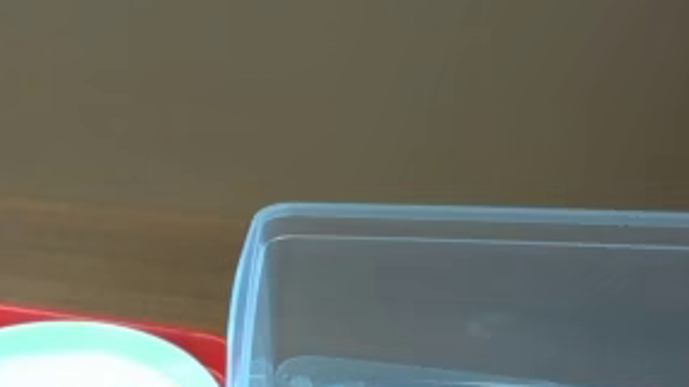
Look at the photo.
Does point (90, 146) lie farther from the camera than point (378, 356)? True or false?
True.
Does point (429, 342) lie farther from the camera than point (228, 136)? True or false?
False.
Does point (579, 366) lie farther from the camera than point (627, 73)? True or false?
False.
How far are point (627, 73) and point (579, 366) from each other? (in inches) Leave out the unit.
9.2
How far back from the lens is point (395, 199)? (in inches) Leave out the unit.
24.4
